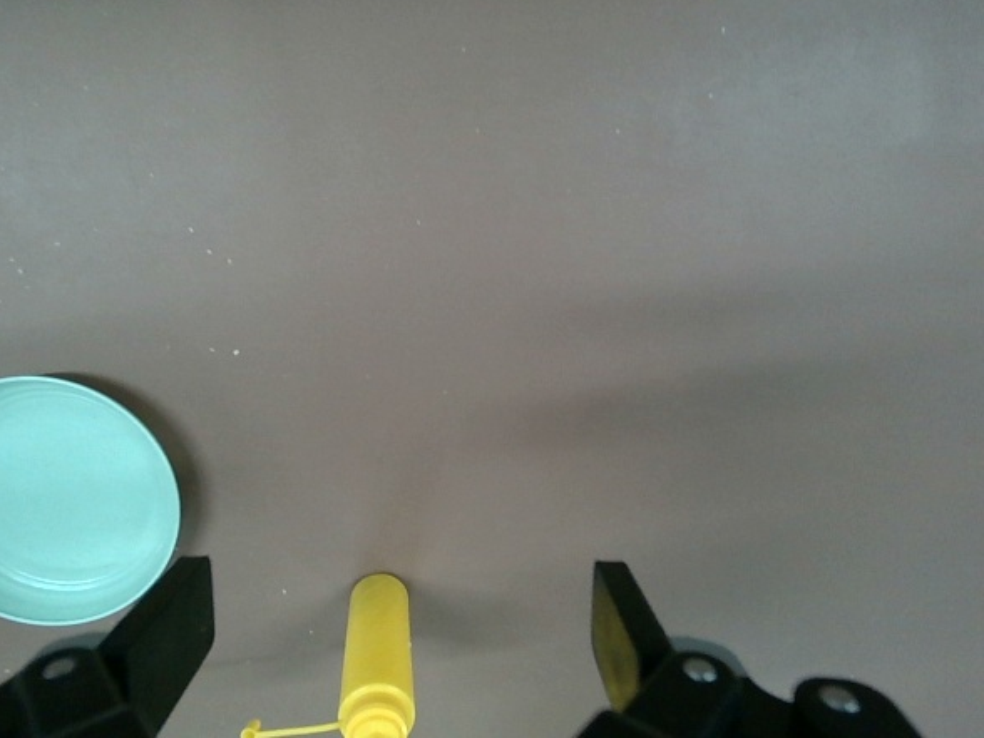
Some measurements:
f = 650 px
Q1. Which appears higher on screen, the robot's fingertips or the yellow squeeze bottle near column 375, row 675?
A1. In the picture, the robot's fingertips appear higher than the yellow squeeze bottle near column 375, row 675.

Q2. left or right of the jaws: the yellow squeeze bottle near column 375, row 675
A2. Looks like left.

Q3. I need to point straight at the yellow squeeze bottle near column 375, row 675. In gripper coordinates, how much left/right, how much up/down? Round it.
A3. Shift 4 centimeters left and 18 centimeters down.

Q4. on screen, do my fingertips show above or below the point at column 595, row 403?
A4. In the 2D image, the fingertips are below the point at column 595, row 403.

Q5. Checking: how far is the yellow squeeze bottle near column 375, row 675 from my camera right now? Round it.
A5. 41 centimeters or so.

